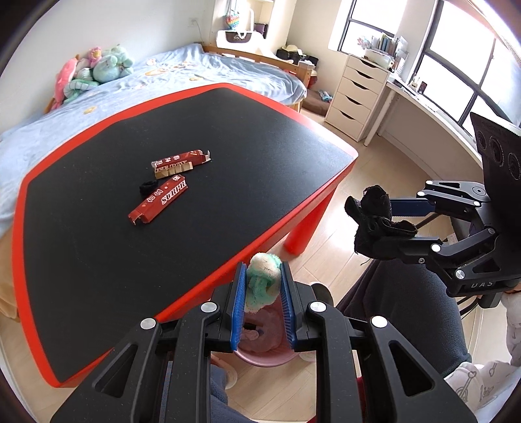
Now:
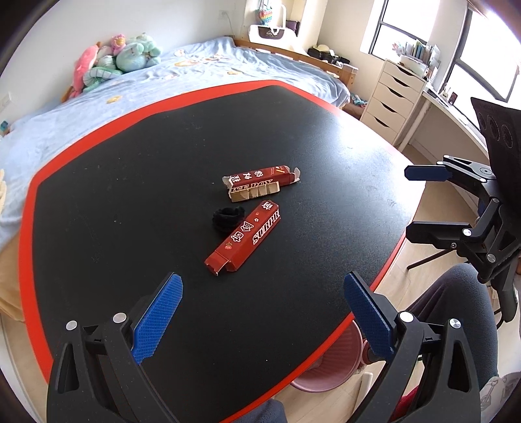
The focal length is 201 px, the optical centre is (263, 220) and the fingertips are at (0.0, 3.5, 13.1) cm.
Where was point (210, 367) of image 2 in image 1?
[123, 291]
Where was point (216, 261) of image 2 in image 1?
[134, 214]
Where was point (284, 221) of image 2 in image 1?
[191, 189]
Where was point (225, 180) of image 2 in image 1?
[152, 164]
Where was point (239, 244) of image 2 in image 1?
[151, 204]
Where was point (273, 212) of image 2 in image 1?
[179, 182]
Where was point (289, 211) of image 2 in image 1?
[197, 182]
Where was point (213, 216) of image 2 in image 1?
[139, 187]
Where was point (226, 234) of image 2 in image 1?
[145, 198]
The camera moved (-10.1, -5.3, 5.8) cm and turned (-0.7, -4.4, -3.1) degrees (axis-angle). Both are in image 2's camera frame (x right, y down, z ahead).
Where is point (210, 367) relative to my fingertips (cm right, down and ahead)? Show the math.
Match in image 1: (123, 291)
Lens distortion: too large to triangulate
Estimated depth ≈ 12.8 cm
Right of the camera ≈ -4.3 cm
Down from the camera ≈ 12.1 cm
From the fingertips = (right, down, depth) − fingertips = (-4.3, 12.1, 12.8) − (0.0, 3.5, 13.1) = (-4.3, 8.6, -0.3) cm
Between the fingers? no
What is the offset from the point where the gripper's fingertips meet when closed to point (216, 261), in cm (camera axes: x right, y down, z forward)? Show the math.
Match in image 1: (134, 214)
Lens distortion: too large to triangulate
Estimated depth ≈ 16.7 cm
Right of the camera = (x − centre x) × depth ÷ focal length = (216 − 263) × 16.7 ÷ 201 = -3.9 cm
Down from the camera = (y − centre y) × depth ÷ focal length = (261 − 220) × 16.7 ÷ 201 = 3.4 cm
From the fingertips = (right, down, depth) − fingertips = (-3.9, 3.4, 16.7) − (0.0, 3.5, 13.1) = (-3.9, -0.1, 3.6) cm
Between the fingers? no
